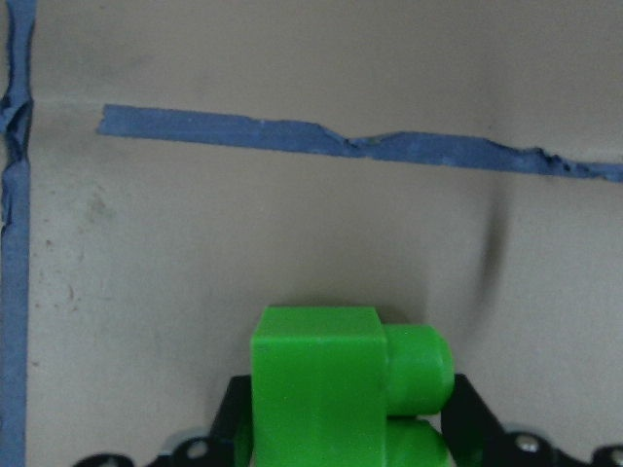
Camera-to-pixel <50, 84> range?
roughly 5.9 inches

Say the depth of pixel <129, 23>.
roughly 5.8 inches

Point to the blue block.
not found

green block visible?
yes

